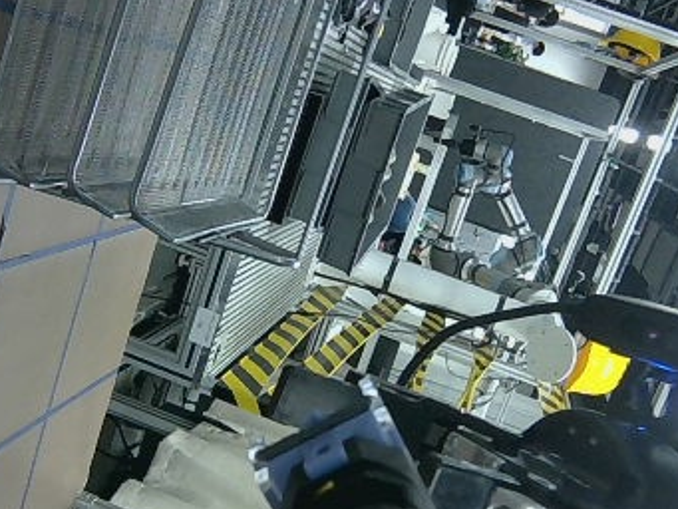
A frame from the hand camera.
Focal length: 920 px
Question: Between the point at (213, 114) and the point at (418, 502), which is further from where the shot was taken? Use a full sentence.
Answer: For the point at (418, 502) versus the point at (213, 114), the deeper object is the point at (213, 114).

Question: how far away is the point at (428, 444) from the camera in this shot
In inches, please. Use a full sentence.
Answer: The photo places the point at (428, 444) at a depth of 14 inches.

Question: From this vantage point, how far off is the point at (251, 2)? In inches, please. Use a full sentence.
Answer: The point at (251, 2) has a depth from the camera of 32 inches.

Question: Which is further into the scene, the point at (335, 480) or the point at (175, 215)? Use a full sentence.
Answer: When the point at (335, 480) and the point at (175, 215) are compared by camera distance, the farther is the point at (175, 215).

Question: Give an estimate of the distance between the point at (175, 215) and the point at (418, 502). In inches, please. Use a full sentence.
Answer: A string stretched from the point at (175, 215) to the point at (418, 502) would measure 26 inches.

Question: Give the 3D distance separating the point at (335, 480) and the point at (428, 444). In inches, please. Use a full sentence.
Answer: The 3D distance between the point at (335, 480) and the point at (428, 444) comes to 7 inches.

